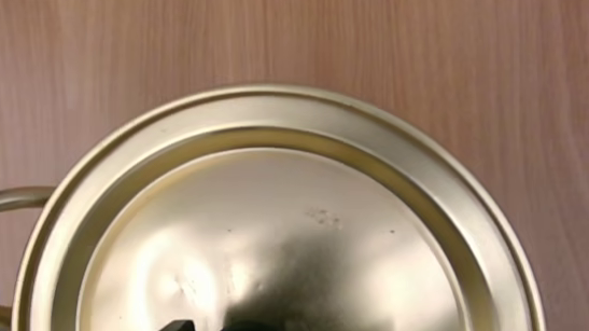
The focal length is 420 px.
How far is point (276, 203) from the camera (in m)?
0.136
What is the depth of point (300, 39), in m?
0.195
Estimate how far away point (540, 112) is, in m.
0.179
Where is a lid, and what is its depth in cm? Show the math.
Location: (264, 203)
Edge pixels: (37, 225), (539, 309)
Span in the image = √((539 − 37)² + (309 − 225)²) = 509 px
Physical span ≈ 15.4 cm
Distance = focal length × physical span ÷ span in the image = 420 × 15.4 ÷ 509 = 12.7 cm
